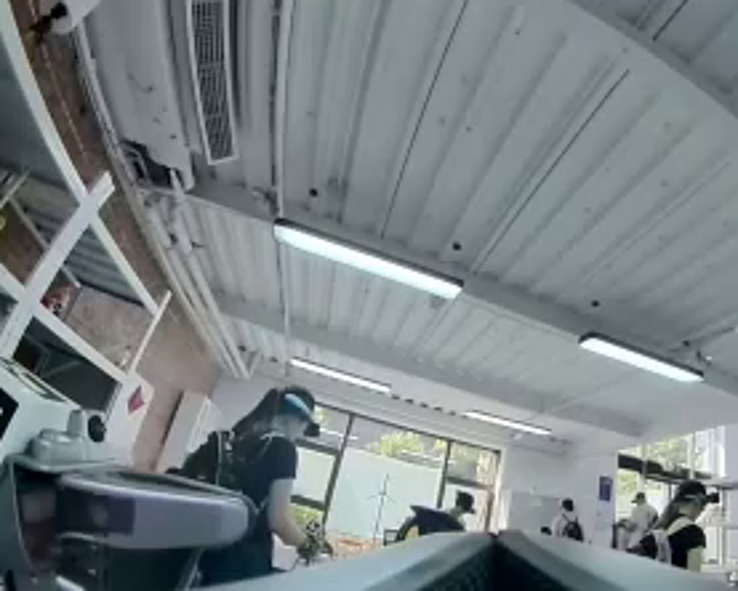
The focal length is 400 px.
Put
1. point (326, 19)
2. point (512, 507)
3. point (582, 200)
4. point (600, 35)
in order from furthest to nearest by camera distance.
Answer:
point (512, 507) > point (582, 200) > point (326, 19) > point (600, 35)

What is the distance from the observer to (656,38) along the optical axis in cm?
118.9

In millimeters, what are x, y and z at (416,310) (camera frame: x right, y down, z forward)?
(423, 129, 3637)

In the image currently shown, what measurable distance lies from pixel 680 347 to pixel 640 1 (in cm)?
282.4

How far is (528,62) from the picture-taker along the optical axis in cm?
155.0

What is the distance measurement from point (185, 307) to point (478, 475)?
3977mm

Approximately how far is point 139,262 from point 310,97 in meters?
2.268

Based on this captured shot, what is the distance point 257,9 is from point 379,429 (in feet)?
15.490

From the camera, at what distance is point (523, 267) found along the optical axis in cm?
266.3

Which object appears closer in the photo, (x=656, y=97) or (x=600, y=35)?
(x=600, y=35)

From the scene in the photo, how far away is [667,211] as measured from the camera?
5.900 feet

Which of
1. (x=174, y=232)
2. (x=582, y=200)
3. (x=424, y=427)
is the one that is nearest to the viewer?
(x=582, y=200)

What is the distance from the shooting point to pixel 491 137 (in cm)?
193.5

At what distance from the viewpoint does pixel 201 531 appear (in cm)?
19.4

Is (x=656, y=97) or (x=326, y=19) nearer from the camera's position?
(x=656, y=97)

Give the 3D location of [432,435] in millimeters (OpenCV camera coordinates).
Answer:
(777, 1837, 5065)

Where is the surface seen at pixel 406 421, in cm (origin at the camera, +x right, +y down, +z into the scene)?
(43.6, 164.6, 512.6)

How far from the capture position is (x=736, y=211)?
61.36 inches

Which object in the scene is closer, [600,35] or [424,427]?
[600,35]

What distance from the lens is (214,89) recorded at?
188.7 centimetres

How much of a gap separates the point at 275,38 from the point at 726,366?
4.222 metres

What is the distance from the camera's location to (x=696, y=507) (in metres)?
1.446

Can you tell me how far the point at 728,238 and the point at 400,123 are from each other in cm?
200.2
